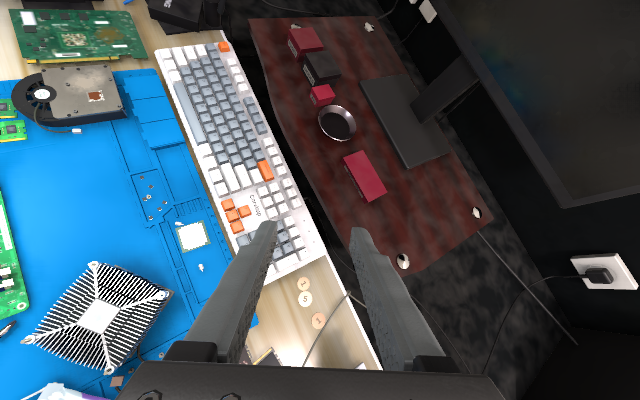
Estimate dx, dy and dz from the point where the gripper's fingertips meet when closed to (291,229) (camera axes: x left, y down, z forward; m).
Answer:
(0.040, 0.022, 0.205)

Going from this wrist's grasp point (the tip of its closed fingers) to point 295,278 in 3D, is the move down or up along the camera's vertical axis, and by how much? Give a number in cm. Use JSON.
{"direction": "down", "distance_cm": 10.1}

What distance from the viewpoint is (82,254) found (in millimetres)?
297

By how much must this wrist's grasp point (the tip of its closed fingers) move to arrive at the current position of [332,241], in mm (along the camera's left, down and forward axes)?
(-31, 66, 352)

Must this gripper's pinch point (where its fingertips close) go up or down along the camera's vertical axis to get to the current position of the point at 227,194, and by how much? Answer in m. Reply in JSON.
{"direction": "up", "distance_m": 0.033}

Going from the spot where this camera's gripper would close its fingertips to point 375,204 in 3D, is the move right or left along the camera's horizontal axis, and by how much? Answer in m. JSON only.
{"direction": "right", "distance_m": 0.099}

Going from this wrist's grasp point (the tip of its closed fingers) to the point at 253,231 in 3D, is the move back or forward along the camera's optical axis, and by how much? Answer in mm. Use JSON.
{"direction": "forward", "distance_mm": 189}

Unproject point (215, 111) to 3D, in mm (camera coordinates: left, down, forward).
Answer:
(172, -146, 391)

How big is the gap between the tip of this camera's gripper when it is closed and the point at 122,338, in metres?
0.253

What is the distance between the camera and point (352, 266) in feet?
1.694

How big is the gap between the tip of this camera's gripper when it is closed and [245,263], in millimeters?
65

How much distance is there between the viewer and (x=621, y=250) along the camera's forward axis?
55.6 cm

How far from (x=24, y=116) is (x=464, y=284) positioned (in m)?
0.883

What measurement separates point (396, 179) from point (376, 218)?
9.2 cm

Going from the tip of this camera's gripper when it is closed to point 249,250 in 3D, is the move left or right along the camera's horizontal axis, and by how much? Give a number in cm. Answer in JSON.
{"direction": "left", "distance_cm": 3.2}

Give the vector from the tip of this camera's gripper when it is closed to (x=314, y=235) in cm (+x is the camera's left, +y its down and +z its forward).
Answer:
(0.5, 3.4, 22.1)

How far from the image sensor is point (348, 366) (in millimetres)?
367

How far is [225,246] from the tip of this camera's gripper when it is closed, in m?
0.236

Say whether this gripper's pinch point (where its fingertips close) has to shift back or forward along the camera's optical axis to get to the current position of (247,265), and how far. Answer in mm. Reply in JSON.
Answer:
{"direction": "back", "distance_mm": 59}

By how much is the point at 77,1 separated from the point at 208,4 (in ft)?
0.662
